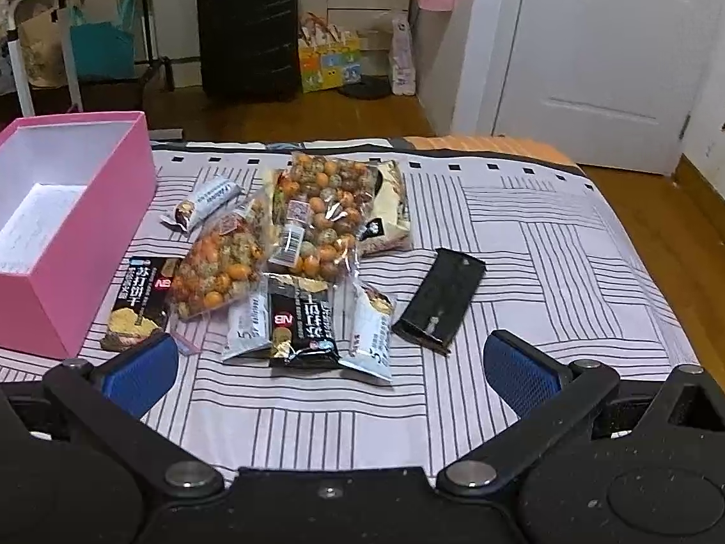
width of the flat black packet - 5.1 cm
